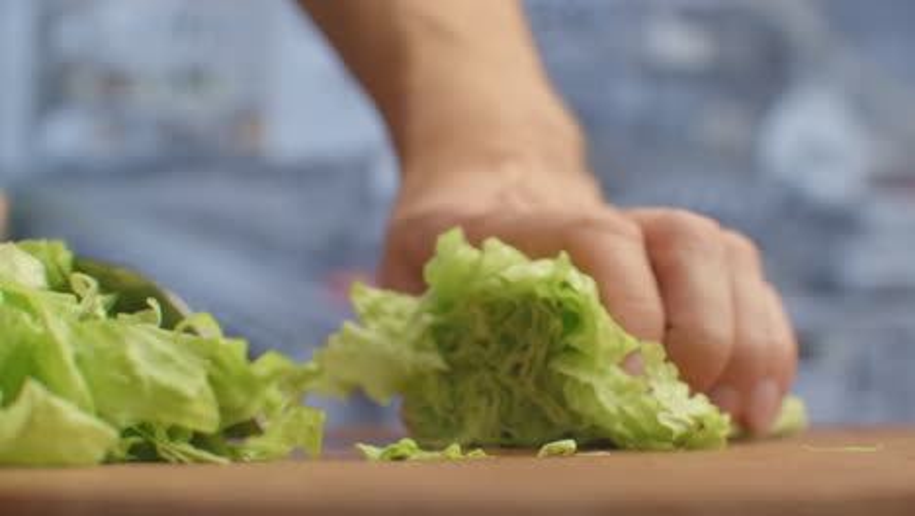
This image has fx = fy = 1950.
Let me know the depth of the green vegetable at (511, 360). 64.8 cm
